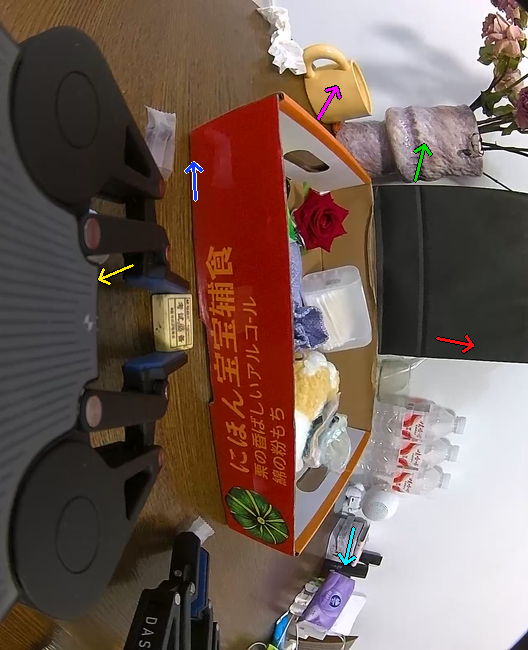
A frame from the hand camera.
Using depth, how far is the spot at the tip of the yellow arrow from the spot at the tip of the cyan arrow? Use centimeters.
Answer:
77.7 centimeters
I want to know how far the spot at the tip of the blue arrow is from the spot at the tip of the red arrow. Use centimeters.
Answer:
41.1 centimeters
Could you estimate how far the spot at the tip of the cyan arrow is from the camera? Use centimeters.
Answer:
53.6 centimeters
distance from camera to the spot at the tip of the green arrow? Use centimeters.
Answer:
33.9 centimeters
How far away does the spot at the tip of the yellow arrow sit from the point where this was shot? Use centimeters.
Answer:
13.7 centimeters
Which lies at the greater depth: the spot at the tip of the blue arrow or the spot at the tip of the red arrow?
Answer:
The spot at the tip of the red arrow
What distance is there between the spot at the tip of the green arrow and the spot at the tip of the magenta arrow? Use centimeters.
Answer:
15.3 centimeters
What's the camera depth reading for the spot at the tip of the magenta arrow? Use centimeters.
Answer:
31.1 centimeters
